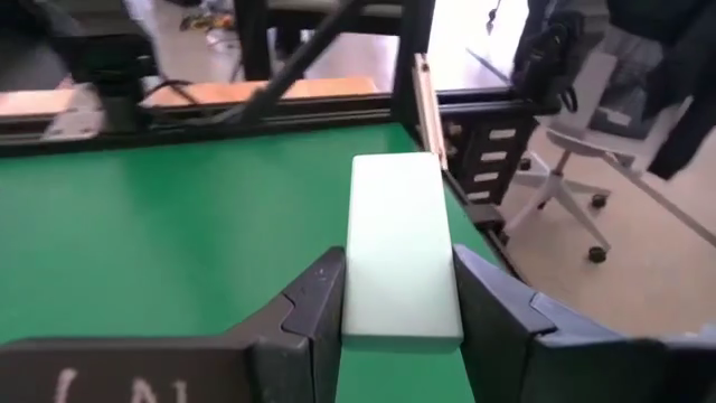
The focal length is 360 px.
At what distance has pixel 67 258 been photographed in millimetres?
310

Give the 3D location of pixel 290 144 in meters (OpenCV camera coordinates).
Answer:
(-0.091, -0.078, 0.469)

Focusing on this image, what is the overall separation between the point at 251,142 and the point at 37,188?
0.225 metres

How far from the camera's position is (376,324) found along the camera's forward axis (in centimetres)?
8.7

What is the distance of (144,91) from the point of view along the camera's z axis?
430 mm

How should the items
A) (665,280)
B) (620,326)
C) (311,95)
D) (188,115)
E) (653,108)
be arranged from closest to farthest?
(188,115), (311,95), (653,108), (620,326), (665,280)

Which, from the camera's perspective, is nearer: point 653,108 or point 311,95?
point 311,95

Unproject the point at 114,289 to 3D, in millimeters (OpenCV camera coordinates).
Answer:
(-199, 68, 290)

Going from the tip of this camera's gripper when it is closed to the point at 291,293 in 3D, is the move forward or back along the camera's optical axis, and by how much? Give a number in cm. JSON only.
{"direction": "back", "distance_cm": 3.5}

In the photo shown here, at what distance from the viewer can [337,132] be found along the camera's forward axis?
0.500 m

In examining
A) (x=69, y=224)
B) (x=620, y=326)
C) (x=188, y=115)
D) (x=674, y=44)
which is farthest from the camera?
(x=620, y=326)

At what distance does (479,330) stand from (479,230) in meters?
0.311

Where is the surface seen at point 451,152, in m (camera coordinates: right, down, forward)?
(0.142, -0.082, 0.570)

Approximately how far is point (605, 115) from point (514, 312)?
1230 millimetres

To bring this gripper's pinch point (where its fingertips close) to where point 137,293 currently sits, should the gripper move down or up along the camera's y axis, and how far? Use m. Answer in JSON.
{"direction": "down", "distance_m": 0.053}

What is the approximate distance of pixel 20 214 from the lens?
343 mm

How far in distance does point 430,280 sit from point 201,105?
47.2 centimetres

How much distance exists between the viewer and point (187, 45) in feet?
9.552

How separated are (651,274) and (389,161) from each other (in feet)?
5.429

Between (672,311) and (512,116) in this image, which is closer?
(512,116)

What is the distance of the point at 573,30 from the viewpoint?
48.5 centimetres

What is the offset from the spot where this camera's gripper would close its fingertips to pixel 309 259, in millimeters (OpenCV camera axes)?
(-57, 30, 220)

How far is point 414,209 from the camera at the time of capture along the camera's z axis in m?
0.109

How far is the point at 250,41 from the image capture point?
78.4 centimetres

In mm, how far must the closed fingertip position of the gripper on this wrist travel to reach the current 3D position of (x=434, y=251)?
16

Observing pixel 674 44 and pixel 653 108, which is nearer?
pixel 674 44

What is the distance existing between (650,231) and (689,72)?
90.1 cm
